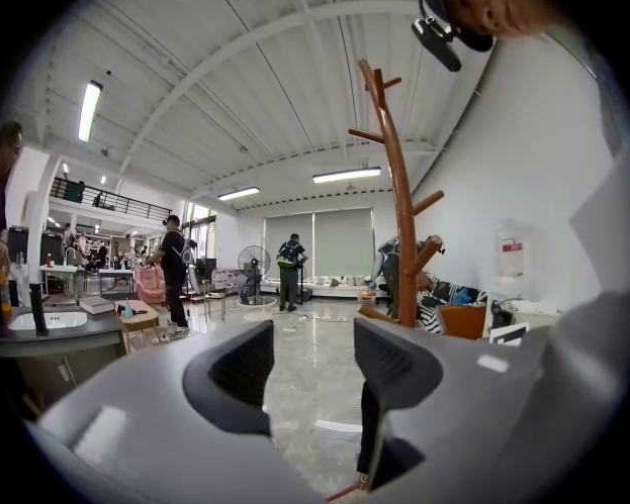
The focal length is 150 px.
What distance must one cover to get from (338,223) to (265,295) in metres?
2.952

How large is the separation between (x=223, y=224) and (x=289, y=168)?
12.034 ft

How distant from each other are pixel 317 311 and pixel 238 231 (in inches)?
142.71

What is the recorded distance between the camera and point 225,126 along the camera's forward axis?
4.988ft

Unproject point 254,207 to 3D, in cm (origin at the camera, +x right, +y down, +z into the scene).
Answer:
(-194.3, -142.2, 457.6)

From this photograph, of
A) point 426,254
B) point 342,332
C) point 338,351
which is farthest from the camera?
point 342,332

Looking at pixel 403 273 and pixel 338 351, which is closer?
pixel 403 273

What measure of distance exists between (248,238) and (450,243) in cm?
503.4

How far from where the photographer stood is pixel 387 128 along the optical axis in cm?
26.1

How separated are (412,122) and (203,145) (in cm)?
308.9

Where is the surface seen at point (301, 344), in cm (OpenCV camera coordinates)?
(-16.2, 115.2, 171.9)

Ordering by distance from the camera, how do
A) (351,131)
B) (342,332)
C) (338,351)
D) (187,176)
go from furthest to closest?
(187,176), (342,332), (338,351), (351,131)

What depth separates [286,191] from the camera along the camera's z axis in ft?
12.052

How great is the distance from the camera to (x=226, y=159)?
2223 millimetres

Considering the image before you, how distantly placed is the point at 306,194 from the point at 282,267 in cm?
216.0

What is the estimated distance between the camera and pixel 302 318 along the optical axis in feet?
8.566

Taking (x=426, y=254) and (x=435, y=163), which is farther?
(x=435, y=163)

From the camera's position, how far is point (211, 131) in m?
1.551

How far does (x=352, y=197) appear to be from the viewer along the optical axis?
12.813 ft

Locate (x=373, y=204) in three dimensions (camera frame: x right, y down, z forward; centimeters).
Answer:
(155.2, -125.5, 377.8)

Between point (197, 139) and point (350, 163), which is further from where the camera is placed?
point (350, 163)

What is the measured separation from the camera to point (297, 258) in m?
2.823

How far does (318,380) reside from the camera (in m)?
1.097
